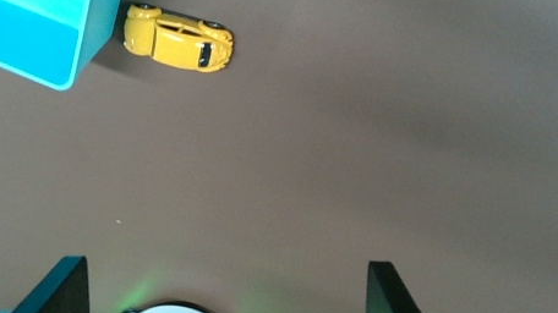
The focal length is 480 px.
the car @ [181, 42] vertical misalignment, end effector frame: 9.8 cm up
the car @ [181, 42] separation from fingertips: 30.5 cm
